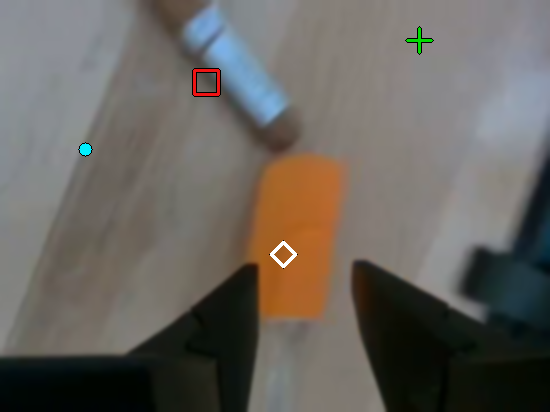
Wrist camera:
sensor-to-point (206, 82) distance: 12.2 centimetres
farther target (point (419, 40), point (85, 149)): point (419, 40)
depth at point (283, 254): 12.8 centimetres
